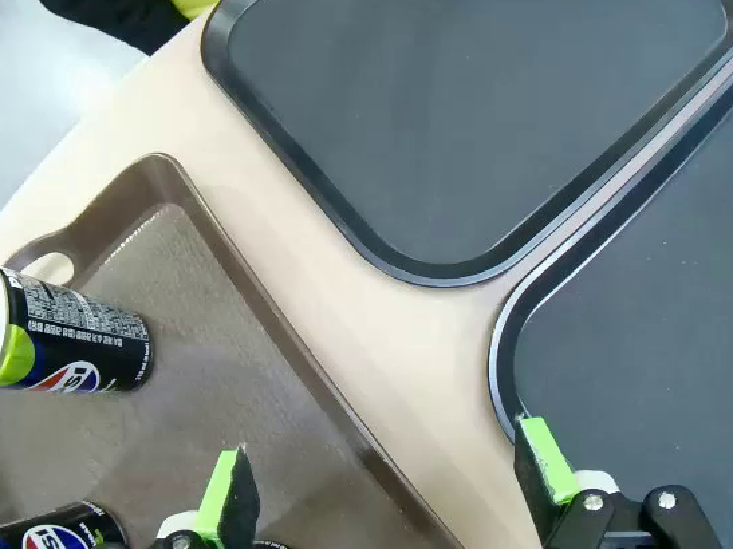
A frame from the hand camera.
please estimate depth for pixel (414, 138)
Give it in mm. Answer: 257 millimetres
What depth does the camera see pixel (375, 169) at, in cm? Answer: 25.8 centimetres
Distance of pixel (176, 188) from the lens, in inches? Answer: 10.7 inches
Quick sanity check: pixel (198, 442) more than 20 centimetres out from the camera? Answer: yep
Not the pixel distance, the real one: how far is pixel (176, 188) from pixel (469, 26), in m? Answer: 0.201 metres
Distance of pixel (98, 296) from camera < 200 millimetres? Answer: nope
